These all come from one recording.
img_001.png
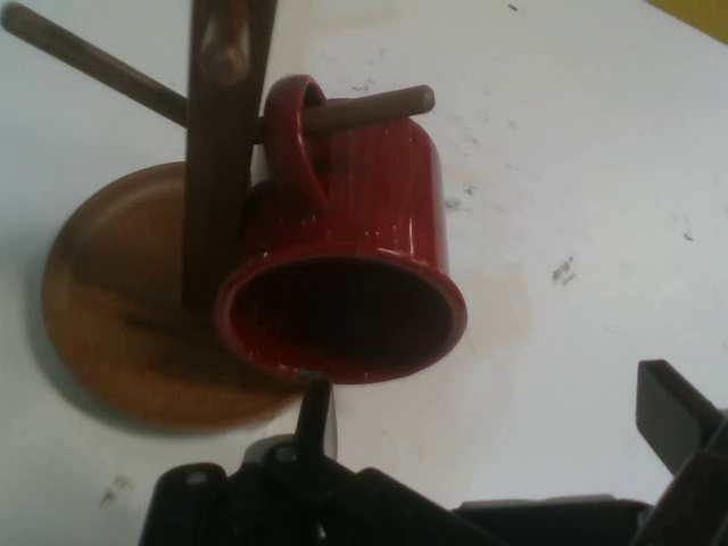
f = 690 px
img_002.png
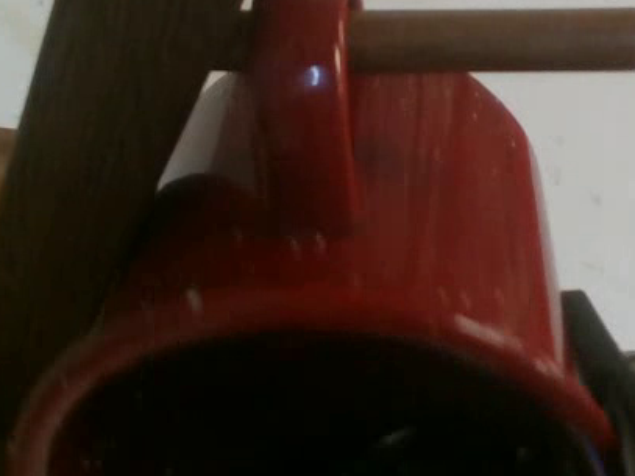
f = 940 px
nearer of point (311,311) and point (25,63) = Point (311,311)
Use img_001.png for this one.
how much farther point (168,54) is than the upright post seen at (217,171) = 18.7 cm
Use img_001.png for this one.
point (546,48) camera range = 52.7 cm
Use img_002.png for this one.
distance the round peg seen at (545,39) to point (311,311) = 5.2 cm
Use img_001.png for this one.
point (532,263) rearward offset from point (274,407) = 9.4 cm
